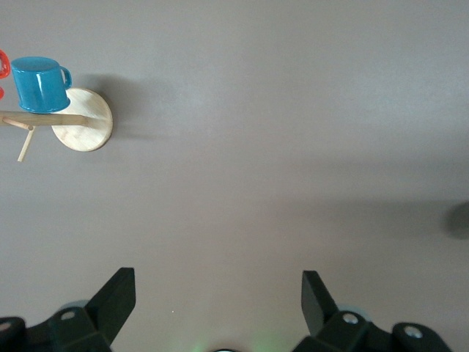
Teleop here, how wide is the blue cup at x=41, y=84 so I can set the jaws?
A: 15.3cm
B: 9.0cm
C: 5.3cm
B
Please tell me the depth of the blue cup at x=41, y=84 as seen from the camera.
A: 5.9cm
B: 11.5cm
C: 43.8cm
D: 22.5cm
C
